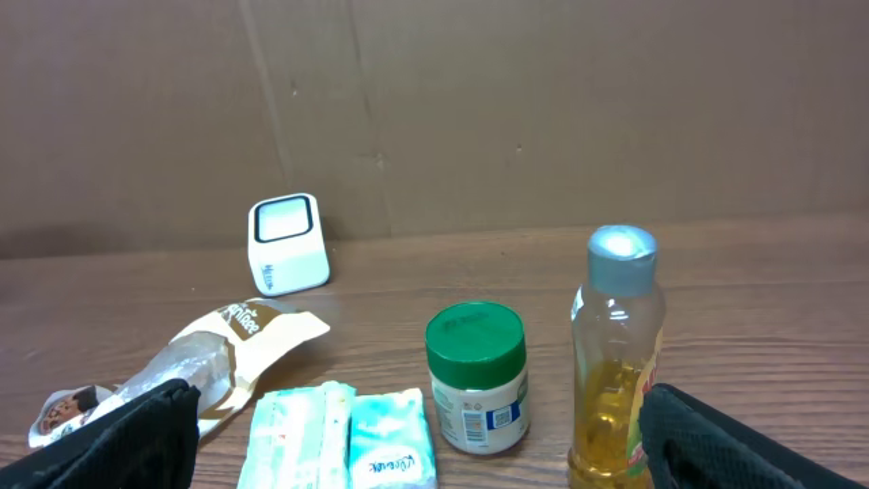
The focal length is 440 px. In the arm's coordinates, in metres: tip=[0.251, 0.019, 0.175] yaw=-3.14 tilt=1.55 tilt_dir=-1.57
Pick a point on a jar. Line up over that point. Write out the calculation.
Jar: pixel (477, 376)
Going straight down, the gripper lands: below the image
Gap right in the image: about 0.012 m
Gap up in the image: about 0.130 m
Image right, in the arm's axes = (cos(yaw), sin(yaw)) = (cos(-3.14), sin(-3.14)) = (-1.000, -0.002)
Image up, in the arm's axes = (-sin(yaw), cos(yaw)) = (0.002, -1.000)
Move = gap right * image right + gap up * image up = 0.012 * (-1.000, -0.002) + 0.130 * (0.002, -1.000) = (-0.012, -0.130) m
Goal = tip + move = (0.251, 0.019) + (-0.012, -0.130) = (0.239, -0.111) m
Distance to move = sqrt((-0.012)^2 + (-0.130)^2) = 0.131 m
Lined up to begin with (within 0.02 m)? 0.131 >= 0.02, so no
